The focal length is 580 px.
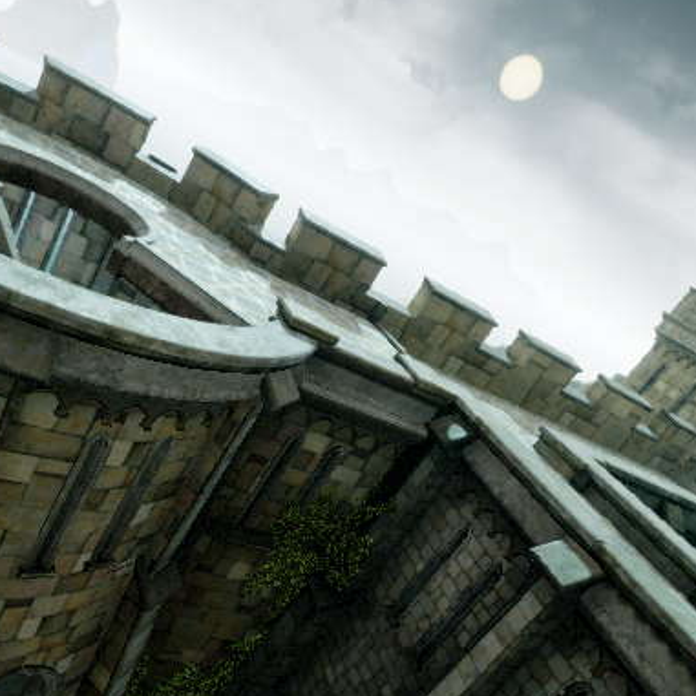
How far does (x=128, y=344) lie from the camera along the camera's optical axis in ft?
20.3

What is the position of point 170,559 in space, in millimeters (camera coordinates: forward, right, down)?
(10071, -3232, 3863)

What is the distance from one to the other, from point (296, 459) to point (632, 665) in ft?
20.5

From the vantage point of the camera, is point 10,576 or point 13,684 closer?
point 10,576

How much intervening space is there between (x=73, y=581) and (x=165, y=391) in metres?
3.90

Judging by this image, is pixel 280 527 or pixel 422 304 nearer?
pixel 280 527

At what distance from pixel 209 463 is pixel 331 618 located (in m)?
5.77

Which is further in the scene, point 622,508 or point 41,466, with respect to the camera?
point 622,508

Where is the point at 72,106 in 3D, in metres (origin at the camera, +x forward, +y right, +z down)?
(13.06, -6.37, -5.52)

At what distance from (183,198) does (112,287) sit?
303cm

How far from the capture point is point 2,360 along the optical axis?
17.9 feet

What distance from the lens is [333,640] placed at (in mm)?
12563

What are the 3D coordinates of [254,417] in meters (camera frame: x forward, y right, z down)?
(9.15, -1.51, 1.12)

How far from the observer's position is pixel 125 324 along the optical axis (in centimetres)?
623

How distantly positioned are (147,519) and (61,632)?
240cm

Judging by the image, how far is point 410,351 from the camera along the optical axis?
624 inches

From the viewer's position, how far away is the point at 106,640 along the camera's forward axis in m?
9.94

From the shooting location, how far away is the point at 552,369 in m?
18.0

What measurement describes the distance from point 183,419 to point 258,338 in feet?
5.21

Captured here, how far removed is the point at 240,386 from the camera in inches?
318

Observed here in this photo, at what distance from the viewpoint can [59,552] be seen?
307 inches

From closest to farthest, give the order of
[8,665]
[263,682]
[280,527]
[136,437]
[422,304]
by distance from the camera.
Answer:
[136,437], [8,665], [280,527], [263,682], [422,304]

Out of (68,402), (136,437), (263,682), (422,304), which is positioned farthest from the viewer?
(422,304)
